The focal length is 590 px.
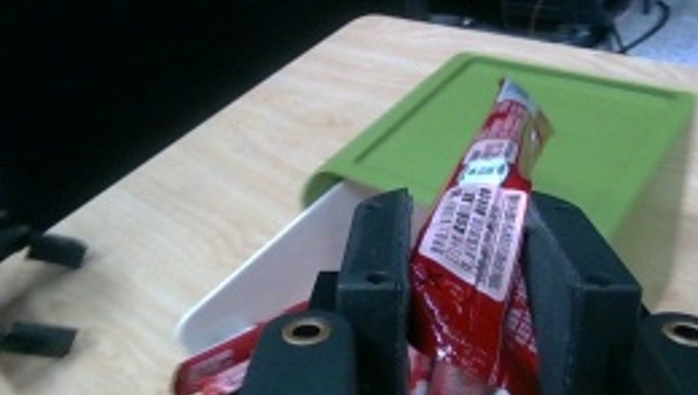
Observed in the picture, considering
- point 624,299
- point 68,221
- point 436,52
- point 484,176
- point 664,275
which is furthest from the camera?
point 436,52

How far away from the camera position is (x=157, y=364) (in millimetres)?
402

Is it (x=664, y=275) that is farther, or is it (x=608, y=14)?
(x=608, y=14)

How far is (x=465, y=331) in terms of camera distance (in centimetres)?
8.9

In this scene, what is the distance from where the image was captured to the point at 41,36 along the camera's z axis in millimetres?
870

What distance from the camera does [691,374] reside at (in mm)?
59

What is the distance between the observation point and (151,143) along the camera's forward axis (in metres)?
1.020

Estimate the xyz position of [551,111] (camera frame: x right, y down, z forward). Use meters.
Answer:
(0.103, -0.044, 0.289)

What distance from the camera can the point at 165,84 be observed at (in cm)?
101.7

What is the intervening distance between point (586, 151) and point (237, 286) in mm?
175

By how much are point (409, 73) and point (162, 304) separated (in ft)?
1.112

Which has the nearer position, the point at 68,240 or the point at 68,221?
the point at 68,240

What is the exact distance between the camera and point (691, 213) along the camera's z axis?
0.371 m

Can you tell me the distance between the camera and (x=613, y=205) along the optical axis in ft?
0.723

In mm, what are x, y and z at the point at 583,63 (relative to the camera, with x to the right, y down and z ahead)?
(227, -129, 546)

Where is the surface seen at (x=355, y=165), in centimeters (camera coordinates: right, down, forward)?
(0.4, -1.6, 28.7)

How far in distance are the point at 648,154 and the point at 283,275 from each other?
17.9 cm

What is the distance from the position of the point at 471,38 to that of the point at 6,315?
0.513 m

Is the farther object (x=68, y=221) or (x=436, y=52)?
(x=436, y=52)

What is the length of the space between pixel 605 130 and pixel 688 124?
38 mm

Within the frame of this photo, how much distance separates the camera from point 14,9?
0.838 m

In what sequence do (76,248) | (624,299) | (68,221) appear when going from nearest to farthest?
(624,299) → (76,248) → (68,221)

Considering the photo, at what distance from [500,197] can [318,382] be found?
0.055m
